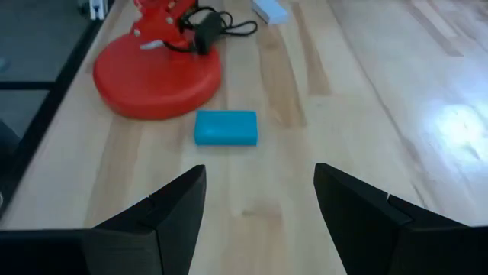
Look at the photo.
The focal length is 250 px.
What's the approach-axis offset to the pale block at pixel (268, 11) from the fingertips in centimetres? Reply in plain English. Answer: Measured along the approach axis, the fingertips are short of the pale block at pixel (268, 11) by 33.4cm.
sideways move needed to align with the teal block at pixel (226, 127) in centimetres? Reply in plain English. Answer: Relative to the jaws, the side-to-side position of the teal block at pixel (226, 127) is 2.8cm left.
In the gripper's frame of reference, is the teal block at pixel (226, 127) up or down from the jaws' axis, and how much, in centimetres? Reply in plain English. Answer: The up/down move of the end effector in its own frame that lines it up with the teal block at pixel (226, 127) is 2.4cm down.
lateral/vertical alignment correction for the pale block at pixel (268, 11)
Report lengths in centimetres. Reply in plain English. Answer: To line the gripper up with the pale block at pixel (268, 11), it should move 2.8cm right and 10.1cm up.
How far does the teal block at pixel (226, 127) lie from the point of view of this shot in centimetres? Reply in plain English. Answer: The teal block at pixel (226, 127) has a depth from the camera of 24.8cm.
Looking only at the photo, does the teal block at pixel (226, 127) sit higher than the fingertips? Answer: Yes.
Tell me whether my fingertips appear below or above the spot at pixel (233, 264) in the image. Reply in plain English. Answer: In the image, the fingertips are above the spot at pixel (233, 264).
